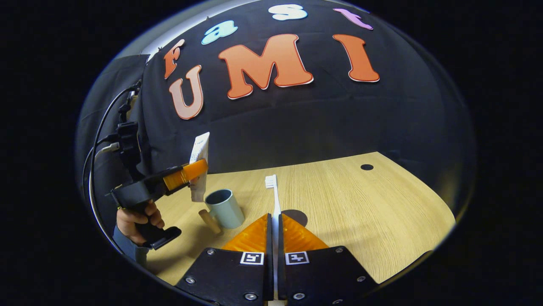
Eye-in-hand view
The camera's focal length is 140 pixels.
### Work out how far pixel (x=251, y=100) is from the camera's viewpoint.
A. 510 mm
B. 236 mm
A

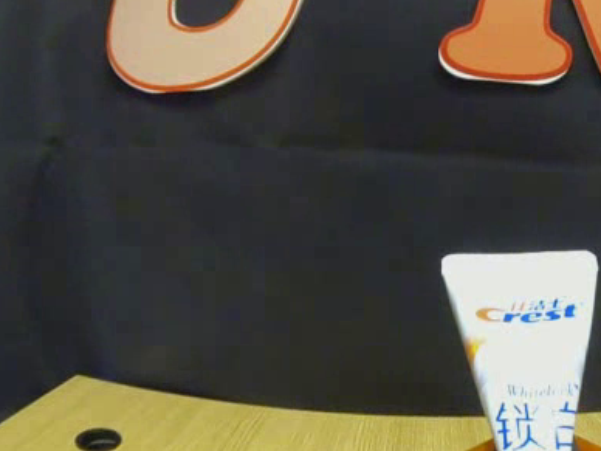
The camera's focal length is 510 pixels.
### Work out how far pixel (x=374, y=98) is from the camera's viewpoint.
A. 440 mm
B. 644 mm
A

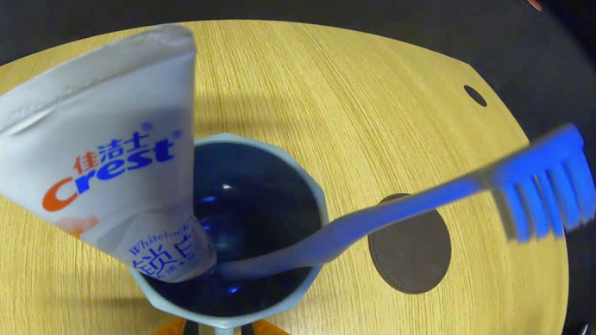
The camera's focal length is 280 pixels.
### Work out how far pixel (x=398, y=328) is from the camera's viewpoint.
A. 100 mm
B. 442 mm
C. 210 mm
C

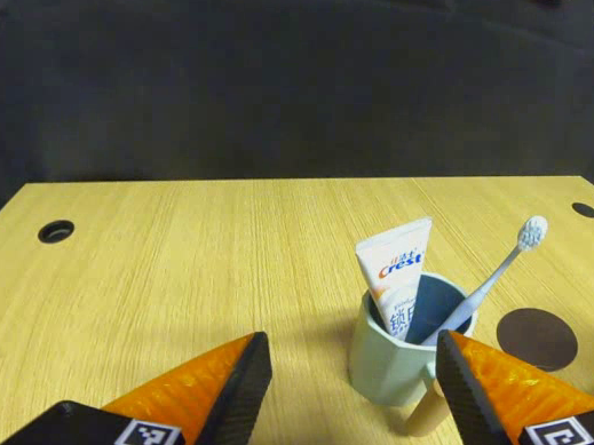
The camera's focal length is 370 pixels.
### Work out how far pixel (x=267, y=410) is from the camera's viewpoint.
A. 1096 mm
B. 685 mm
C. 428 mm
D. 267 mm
D

